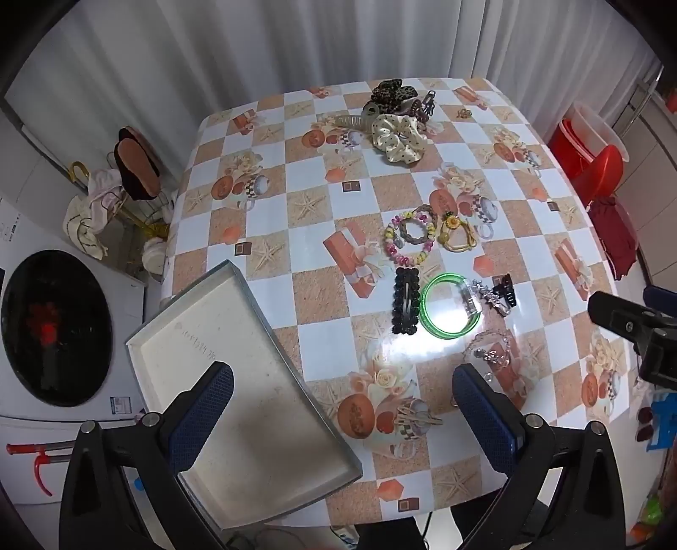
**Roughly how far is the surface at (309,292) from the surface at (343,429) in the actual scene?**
6.6 inches

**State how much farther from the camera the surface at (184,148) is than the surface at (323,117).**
9.9 inches

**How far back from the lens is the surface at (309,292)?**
12.5 inches

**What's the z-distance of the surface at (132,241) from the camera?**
41.9 inches

